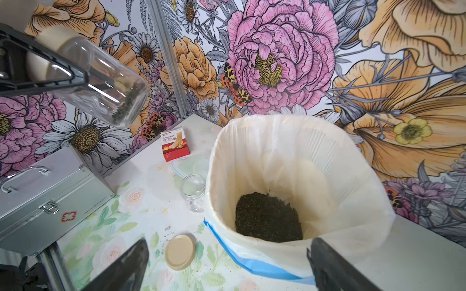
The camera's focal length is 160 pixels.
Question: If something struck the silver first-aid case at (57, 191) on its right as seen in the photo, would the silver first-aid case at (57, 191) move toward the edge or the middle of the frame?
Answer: the edge

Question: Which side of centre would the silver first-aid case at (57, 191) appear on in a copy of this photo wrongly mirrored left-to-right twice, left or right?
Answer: left

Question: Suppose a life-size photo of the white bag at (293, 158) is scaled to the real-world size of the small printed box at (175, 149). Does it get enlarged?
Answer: no

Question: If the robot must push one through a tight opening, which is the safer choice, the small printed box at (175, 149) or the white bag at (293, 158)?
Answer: the small printed box

